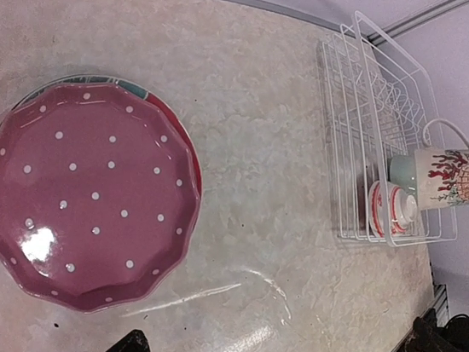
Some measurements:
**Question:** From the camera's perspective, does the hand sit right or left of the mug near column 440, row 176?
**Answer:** left

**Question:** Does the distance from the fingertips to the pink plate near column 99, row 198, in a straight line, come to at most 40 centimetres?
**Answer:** Yes

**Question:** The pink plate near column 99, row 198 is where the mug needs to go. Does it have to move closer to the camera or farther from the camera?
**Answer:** closer

